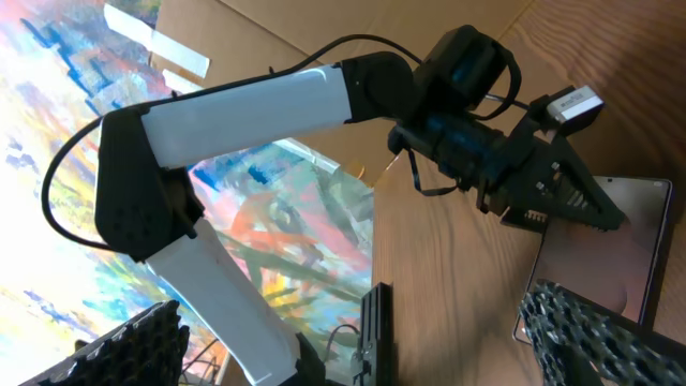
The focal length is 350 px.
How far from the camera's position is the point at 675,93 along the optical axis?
1.009 feet

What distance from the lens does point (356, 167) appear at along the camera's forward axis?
0.898m

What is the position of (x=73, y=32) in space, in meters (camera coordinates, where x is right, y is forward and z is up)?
(-0.580, 0.750, 0.345)

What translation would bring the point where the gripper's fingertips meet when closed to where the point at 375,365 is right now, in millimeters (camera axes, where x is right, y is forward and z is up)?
(50, 379, -203)

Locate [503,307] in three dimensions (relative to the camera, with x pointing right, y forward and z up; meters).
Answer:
(0.174, 0.367, -0.123)

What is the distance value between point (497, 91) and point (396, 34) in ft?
0.771

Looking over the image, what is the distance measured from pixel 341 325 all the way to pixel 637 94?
1.261 meters

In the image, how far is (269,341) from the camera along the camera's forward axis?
1.234ft

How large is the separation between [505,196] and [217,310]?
0.955 feet

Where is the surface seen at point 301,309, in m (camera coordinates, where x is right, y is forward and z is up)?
(-0.148, 1.360, -0.463)

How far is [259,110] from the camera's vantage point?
30.7 cm

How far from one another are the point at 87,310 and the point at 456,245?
1665 mm

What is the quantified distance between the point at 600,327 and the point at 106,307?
1.808 meters

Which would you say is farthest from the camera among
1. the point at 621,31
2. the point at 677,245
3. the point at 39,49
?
the point at 39,49

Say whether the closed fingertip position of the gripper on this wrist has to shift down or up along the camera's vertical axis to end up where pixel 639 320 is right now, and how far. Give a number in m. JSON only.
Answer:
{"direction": "down", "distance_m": 0.057}

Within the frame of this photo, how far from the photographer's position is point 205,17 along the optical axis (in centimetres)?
70.8

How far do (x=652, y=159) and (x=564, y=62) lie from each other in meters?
0.219

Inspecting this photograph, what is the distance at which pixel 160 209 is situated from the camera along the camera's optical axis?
29.6 centimetres

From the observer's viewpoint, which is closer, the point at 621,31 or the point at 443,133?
the point at 443,133

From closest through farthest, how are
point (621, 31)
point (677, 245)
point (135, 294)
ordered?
point (677, 245)
point (621, 31)
point (135, 294)

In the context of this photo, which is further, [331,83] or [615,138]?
[615,138]

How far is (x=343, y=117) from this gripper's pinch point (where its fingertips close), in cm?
24.6

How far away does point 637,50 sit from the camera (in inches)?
14.39

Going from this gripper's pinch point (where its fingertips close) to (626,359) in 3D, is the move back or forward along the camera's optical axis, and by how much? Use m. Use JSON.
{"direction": "back", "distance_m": 0.034}

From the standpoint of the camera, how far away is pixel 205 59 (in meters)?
0.758

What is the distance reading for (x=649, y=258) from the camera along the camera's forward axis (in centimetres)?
25.7

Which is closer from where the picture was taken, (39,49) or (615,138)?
(615,138)
